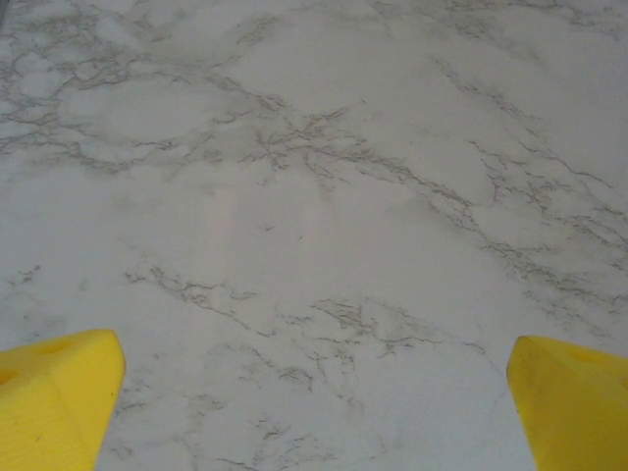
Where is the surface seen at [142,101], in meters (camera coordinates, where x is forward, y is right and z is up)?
(0.309, -0.137, 0.107)

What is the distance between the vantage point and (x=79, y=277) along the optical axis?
280 millimetres

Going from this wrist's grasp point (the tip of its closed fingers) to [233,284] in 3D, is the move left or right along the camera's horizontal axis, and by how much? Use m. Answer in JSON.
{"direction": "left", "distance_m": 0.060}

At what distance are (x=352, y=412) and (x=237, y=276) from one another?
128 millimetres

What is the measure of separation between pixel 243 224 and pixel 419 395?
180 millimetres

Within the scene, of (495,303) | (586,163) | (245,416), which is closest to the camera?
(245,416)

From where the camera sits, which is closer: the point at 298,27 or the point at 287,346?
the point at 287,346

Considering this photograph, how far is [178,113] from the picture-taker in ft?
1.010

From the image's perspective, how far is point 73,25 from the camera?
0.319 meters

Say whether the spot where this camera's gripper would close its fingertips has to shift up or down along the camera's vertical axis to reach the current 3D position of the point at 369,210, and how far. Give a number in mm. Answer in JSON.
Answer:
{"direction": "up", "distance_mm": 48}

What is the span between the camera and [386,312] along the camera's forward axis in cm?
28.5

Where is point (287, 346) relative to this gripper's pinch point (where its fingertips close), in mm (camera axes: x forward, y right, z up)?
(182, -20, -52)

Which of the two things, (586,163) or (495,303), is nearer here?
(495,303)

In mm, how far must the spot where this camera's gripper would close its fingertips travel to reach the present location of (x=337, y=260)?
197

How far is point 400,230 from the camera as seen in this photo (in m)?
0.298

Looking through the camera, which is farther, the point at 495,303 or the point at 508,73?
the point at 508,73

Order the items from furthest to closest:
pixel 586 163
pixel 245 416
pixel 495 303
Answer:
pixel 586 163 → pixel 495 303 → pixel 245 416

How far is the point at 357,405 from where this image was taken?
0.892 ft

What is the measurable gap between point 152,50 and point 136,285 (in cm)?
19.4

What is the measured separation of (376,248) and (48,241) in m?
0.246

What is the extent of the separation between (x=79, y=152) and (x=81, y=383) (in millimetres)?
273

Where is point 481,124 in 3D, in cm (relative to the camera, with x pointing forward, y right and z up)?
(31.8, 14.0, 9.1)

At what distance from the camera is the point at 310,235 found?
294mm

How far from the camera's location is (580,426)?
0.234 ft

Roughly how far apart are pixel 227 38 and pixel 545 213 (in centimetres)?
29.9

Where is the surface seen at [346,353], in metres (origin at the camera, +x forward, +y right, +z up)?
(0.278, 0.025, -0.087)

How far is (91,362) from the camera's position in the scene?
8.4cm
